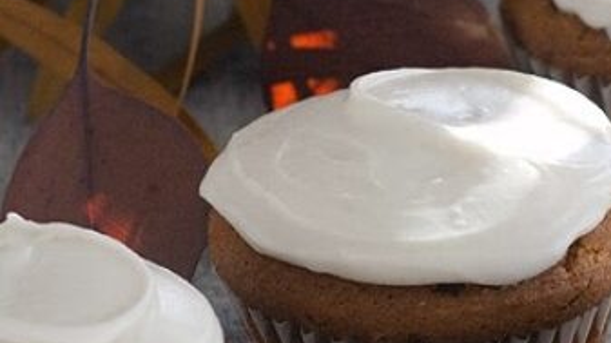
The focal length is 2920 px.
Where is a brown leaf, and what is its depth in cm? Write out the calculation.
Pixel: (372, 31)
Edge pixels: (263, 49), (486, 13)
Span in the image = sqrt((486 - 263)^2 + (49 - 13)^2) = 226 px
Physical span: about 4.2 cm
Distance from the camera = focal length * physical span / span in the image = 2920 * 4.2 / 226 = 54.3 cm
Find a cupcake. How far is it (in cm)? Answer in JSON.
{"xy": [426, 218], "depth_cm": 48.3}
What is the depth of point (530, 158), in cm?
49.5
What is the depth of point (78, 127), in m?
0.511
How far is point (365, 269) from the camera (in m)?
0.480
